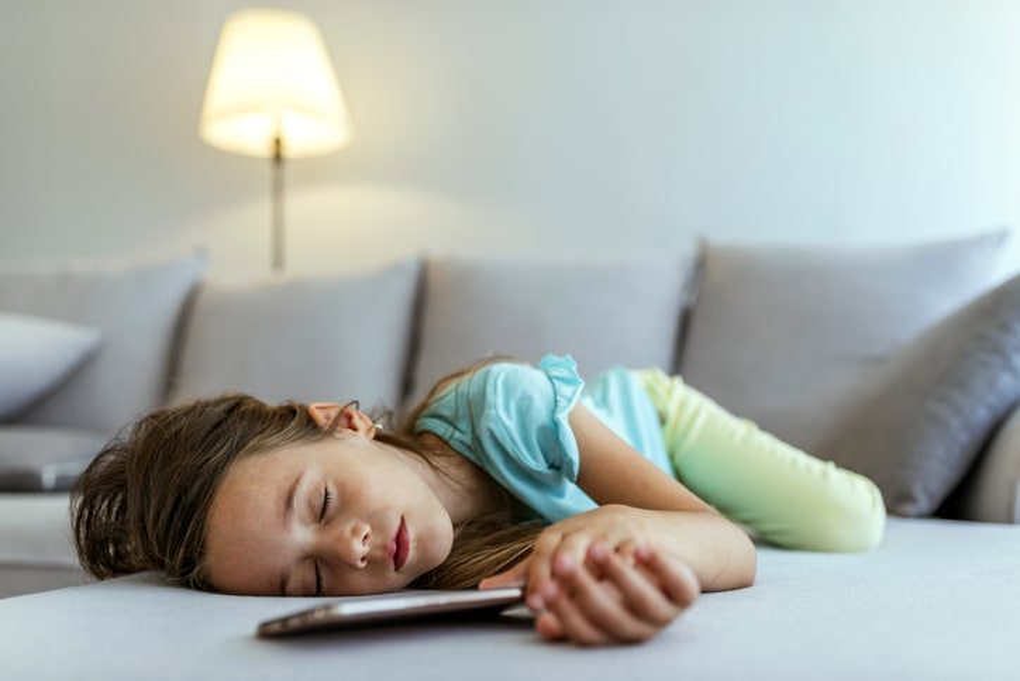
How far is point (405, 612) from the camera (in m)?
0.671
